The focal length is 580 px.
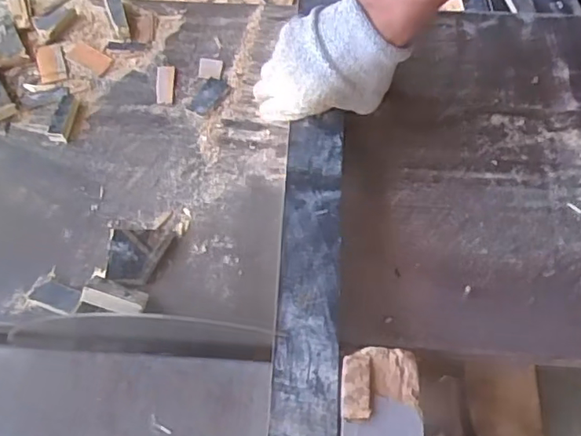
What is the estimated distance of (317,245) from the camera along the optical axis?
44.6cm

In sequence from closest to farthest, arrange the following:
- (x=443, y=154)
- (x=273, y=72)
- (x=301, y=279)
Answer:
(x=301, y=279) → (x=273, y=72) → (x=443, y=154)

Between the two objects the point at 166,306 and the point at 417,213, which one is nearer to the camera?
the point at 166,306

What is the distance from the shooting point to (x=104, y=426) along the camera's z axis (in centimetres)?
43.5

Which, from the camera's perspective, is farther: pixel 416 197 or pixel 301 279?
pixel 416 197

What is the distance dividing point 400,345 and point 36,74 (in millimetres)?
437

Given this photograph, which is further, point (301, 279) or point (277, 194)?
point (277, 194)

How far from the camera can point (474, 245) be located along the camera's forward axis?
512mm

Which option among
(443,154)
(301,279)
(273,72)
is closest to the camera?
(301,279)

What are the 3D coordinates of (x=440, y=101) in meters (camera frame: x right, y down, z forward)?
(0.150, -0.117, 0.578)

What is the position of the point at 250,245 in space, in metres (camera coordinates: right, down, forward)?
(-0.035, 0.024, 0.506)

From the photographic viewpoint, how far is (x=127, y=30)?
1.978 ft

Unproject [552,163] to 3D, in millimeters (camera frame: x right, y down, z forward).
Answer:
(251, -52, 553)

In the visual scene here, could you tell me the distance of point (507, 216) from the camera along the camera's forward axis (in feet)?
1.724

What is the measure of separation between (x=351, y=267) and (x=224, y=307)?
4.45 inches

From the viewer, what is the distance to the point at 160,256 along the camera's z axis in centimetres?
49.5

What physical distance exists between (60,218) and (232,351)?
0.645 ft

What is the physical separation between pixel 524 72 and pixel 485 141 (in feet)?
0.331

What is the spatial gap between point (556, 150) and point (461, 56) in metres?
0.137

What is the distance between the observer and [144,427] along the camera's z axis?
436 mm

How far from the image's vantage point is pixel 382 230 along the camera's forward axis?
1.690 ft

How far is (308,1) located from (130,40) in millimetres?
190

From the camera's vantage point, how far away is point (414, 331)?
0.475 m
